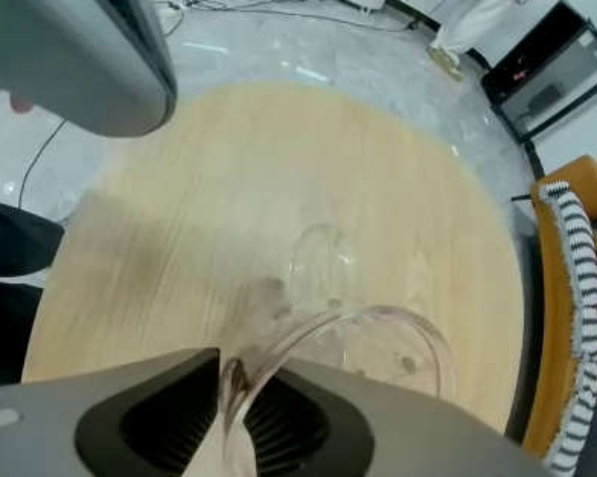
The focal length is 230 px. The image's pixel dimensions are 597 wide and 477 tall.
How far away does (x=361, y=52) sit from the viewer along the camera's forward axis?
3.470ft

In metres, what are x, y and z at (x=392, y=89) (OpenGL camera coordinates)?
(0.486, 0.701, -1.018)

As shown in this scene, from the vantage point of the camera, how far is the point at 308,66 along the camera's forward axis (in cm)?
88.4

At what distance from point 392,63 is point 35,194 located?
1.74 m

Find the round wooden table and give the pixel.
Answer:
[244, 157]

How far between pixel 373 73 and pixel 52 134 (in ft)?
4.63

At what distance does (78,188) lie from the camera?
0.46 metres

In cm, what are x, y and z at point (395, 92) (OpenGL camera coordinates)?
(49.8, 68.3, -101.6)

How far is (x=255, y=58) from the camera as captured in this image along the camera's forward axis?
0.81 meters

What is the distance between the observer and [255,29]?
2.896 feet

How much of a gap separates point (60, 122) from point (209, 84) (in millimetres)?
581

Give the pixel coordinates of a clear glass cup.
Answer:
[366, 346]

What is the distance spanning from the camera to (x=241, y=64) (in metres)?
0.78

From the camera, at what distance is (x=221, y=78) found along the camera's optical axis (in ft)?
2.39

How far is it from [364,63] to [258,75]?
23.77 inches

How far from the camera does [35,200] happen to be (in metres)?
0.40
